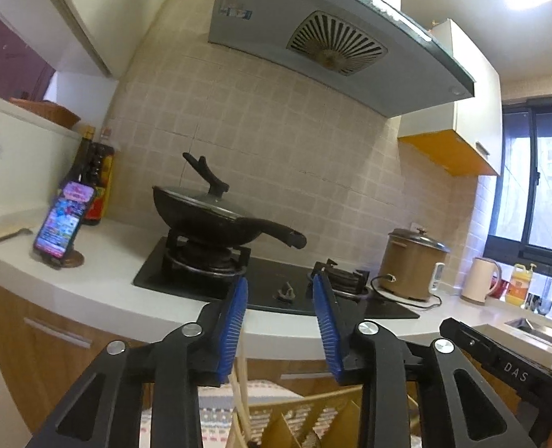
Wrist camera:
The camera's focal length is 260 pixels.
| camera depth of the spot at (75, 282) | 0.304 meters |
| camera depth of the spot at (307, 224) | 1.019 meters |
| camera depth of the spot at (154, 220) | 0.842 meters |
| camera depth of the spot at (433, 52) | 0.527 meters |
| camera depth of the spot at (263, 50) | 0.823 meters |
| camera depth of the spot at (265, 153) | 0.928 meters |
